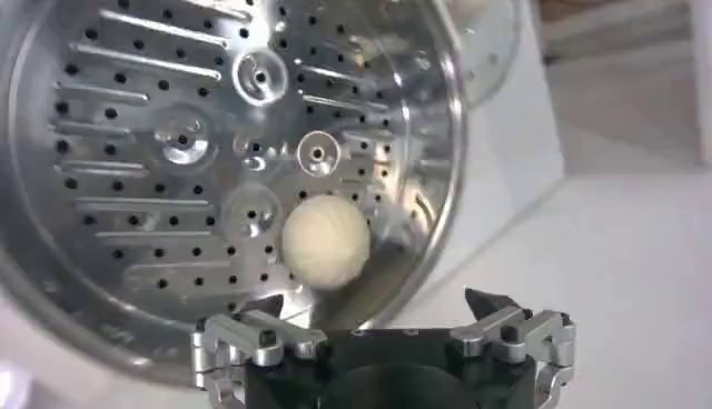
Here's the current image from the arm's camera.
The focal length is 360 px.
**Depth-wise, which is further back, the shiny round steel steamer at (224, 156) or the spot at (534, 211)?**
The spot at (534, 211)

**The spot at (315, 167) vs the spot at (466, 213): is the first one nearer the camera?**
Yep

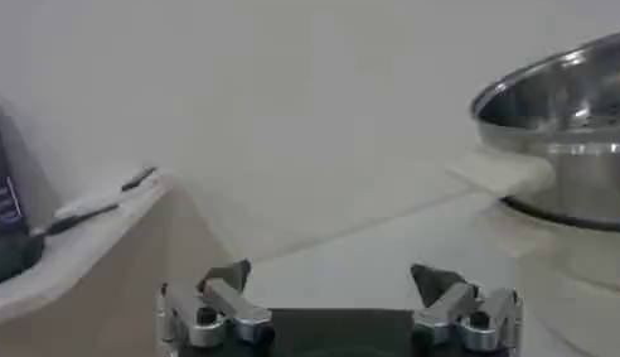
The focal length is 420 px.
**Depth-wise, which is further back, the spot at (105, 261) or the spot at (27, 20)?**
The spot at (105, 261)

**The spot at (43, 206) vs the spot at (575, 40): is the first one nearer the camera?**
Nope

